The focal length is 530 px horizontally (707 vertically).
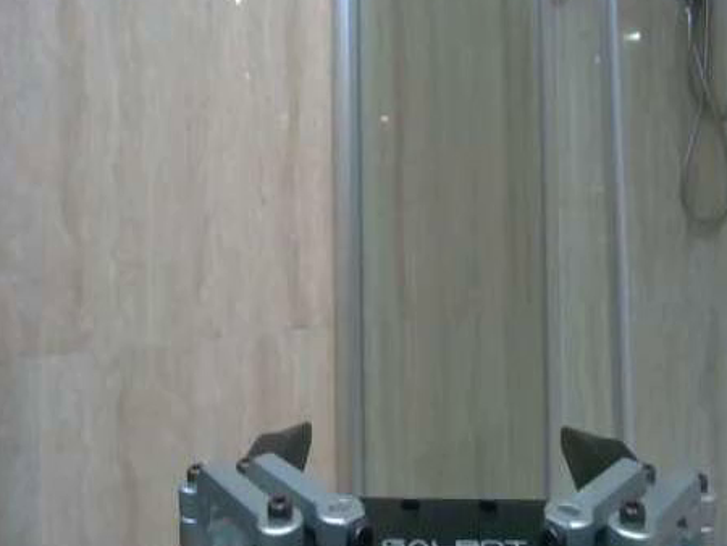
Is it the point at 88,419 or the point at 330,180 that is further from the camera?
the point at 330,180

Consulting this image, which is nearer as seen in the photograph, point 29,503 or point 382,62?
point 29,503

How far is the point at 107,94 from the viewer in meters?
0.709

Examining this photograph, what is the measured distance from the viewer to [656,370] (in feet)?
4.352

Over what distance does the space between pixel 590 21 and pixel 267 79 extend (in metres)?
0.492

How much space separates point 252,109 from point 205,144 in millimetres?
92

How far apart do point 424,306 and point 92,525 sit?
19.70 inches

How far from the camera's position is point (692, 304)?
1.266m

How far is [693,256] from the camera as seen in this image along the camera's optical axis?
4.158 ft

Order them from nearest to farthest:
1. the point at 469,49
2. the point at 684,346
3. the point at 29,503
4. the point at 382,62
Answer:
the point at 29,503, the point at 469,49, the point at 382,62, the point at 684,346

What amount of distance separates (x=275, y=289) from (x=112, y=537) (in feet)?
1.104

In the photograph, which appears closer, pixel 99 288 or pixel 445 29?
pixel 99 288

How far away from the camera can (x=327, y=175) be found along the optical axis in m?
0.945

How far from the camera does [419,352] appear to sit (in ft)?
2.782

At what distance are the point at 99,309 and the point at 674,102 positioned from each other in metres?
1.339

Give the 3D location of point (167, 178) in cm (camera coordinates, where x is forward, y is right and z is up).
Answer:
(75.9, -27.1, 9.9)

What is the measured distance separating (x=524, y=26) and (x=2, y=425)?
0.741m

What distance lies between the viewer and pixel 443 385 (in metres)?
0.812

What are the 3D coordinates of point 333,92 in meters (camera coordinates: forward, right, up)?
(0.951, -0.053, 0.242)

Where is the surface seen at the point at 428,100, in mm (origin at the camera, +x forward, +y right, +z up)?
(838, 104, 207)

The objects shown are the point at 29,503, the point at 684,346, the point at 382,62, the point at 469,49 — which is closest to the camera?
the point at 29,503

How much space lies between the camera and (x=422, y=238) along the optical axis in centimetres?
84.6

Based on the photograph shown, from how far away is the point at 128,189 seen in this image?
725 mm
